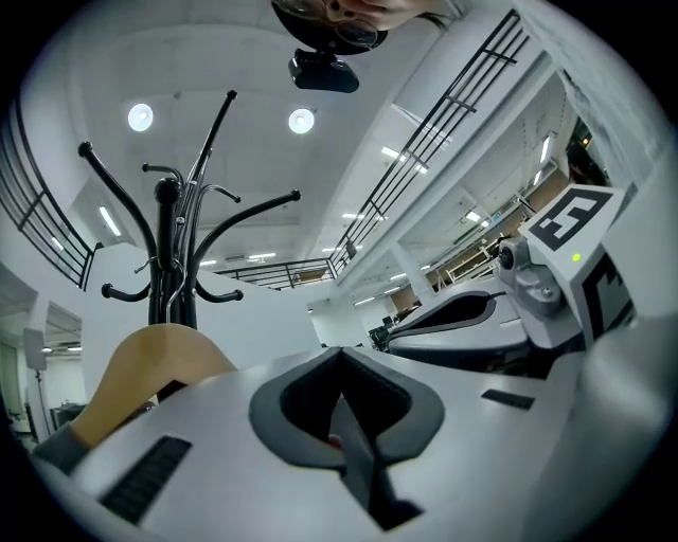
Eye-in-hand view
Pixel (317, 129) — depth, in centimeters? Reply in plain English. Pixel (317, 129) sits about 337 cm away.
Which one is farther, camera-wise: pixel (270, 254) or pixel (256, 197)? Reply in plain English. Pixel (270, 254), I'd say.
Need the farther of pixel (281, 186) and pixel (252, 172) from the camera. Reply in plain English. Pixel (281, 186).
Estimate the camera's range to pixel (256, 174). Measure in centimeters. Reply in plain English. 398 cm or so.
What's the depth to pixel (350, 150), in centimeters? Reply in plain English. 407 cm.
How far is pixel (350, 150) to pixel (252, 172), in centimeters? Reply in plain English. Just about 291 cm.
